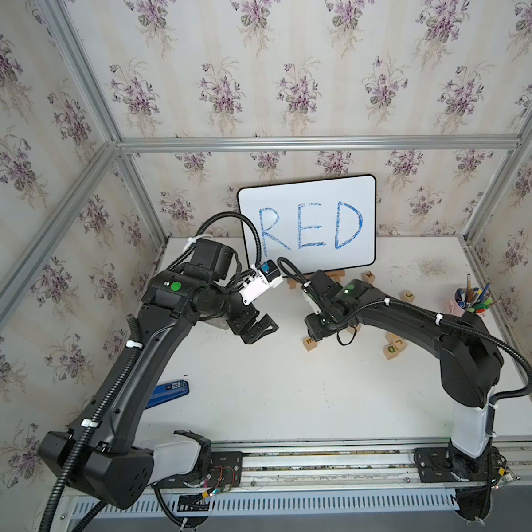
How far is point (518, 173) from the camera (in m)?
1.018
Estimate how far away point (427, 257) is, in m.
1.183
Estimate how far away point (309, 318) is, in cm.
79.4
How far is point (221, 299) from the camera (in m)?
0.569
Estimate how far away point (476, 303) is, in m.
0.928
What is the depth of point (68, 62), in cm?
76.9
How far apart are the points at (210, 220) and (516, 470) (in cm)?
87.3
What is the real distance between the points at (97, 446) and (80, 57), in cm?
86.5
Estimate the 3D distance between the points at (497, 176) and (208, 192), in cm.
96.8
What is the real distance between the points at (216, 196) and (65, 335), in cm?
60.0
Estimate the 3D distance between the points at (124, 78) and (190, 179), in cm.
31.7
